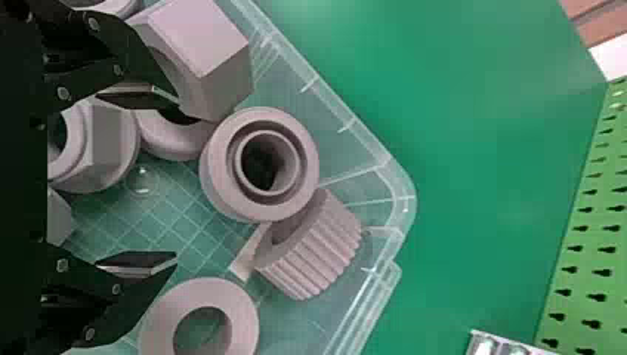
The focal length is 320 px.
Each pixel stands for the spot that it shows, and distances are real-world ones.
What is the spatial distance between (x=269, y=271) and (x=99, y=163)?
0.163 meters

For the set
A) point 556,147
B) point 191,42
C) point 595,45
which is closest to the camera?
point 191,42

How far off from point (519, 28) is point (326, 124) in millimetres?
678

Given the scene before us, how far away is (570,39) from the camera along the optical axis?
81.1 cm

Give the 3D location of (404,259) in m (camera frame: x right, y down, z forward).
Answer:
(0.130, 0.115, 0.464)

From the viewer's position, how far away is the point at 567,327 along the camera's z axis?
0.544 metres

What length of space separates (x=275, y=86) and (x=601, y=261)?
67.4 cm

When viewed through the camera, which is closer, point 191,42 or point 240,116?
point 191,42

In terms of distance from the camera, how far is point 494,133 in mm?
610

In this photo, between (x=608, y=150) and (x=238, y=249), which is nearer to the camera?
(x=238, y=249)

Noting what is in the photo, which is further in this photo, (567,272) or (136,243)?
(567,272)

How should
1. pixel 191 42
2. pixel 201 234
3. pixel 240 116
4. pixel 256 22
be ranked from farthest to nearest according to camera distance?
pixel 201 234 > pixel 240 116 > pixel 256 22 > pixel 191 42

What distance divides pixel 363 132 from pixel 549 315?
1.870 ft

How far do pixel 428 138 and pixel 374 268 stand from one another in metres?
0.327

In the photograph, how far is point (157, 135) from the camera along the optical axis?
276 mm

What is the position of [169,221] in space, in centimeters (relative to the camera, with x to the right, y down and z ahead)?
(-14.7, 4.1, 32.1)

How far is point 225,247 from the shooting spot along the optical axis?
0.343m

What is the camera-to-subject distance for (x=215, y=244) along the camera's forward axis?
338 mm

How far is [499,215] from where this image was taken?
0.578 meters

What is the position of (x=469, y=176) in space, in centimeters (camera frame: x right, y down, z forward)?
(27.1, -0.6, 55.8)

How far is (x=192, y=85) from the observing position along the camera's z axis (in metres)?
0.230

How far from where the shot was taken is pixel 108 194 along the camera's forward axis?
11.80 inches

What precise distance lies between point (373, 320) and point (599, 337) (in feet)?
1.608
